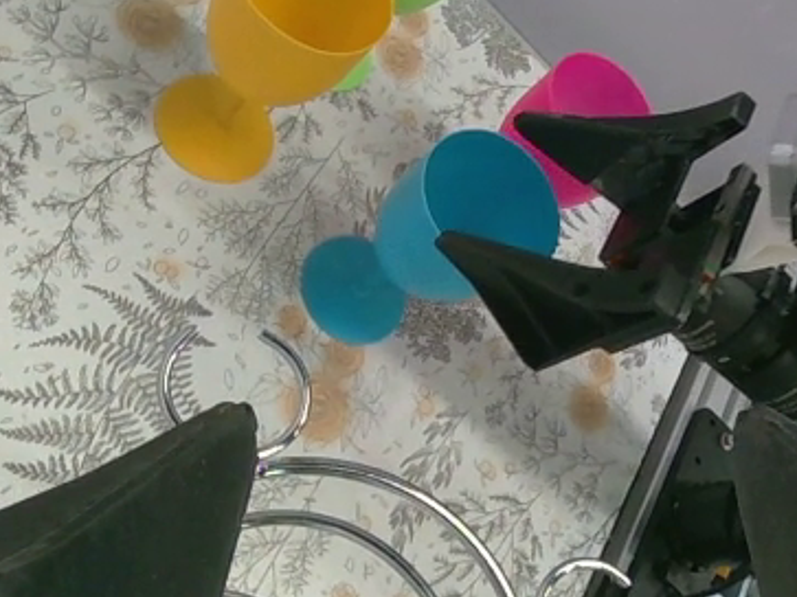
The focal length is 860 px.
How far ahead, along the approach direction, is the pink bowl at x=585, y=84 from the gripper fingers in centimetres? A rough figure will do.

37 cm

